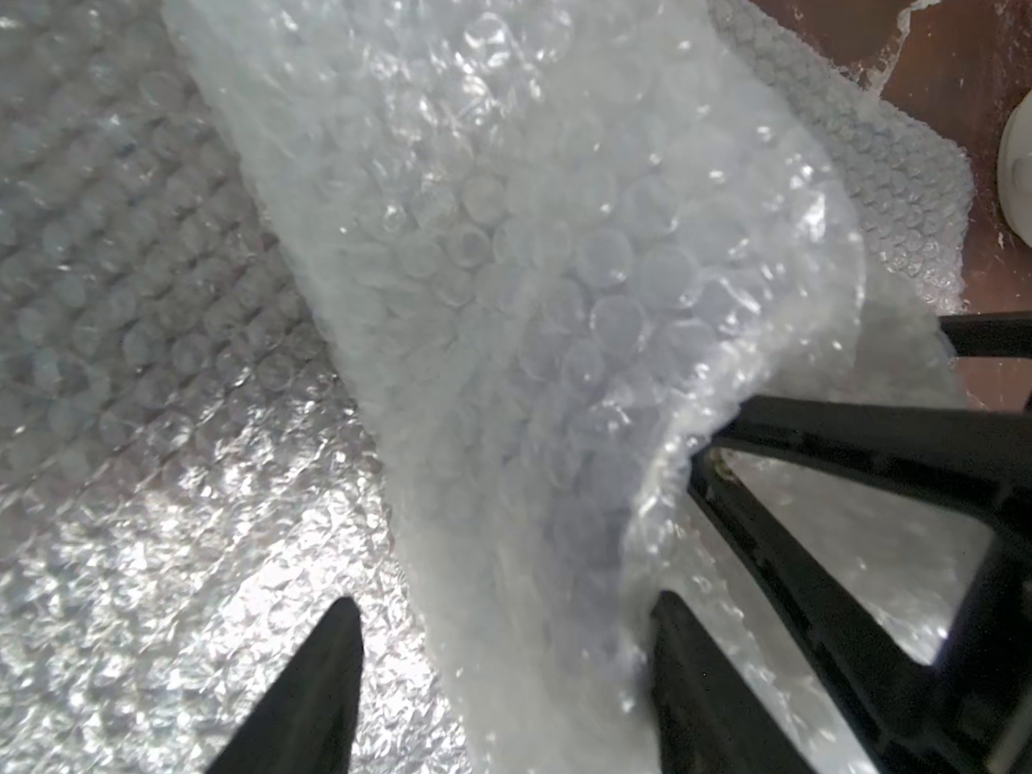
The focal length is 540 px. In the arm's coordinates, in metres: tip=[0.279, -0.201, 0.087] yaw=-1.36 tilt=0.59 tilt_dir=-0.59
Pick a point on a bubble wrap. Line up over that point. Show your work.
Bubble wrap: at (60, 484)
Going straight down, the gripper lands at: (397, 479)
Gap right in the picture ≈ -0.079 m
Gap up in the picture ≈ 0.010 m
Picture right, in the arm's axes = (cos(yaw), sin(yaw)) = (cos(-1.36), sin(-1.36)) = (0.209, -0.978)
Picture up, in the arm's axes = (-sin(yaw), cos(yaw)) = (0.978, 0.209)
Move = gap right × picture right + gap up × picture up = -0.079 × (0.209, -0.978) + 0.010 × (0.978, 0.209) = (-0.007, 0.079) m
Goal = tip + move = (0.279, -0.201) + (-0.007, 0.079) = (0.272, -0.122) m
Distance to move = √((-0.007)² + 0.079²) = 0.079 m
Lined up before the move (within 0.02 m)? 0.079 ≥ 0.02, so no
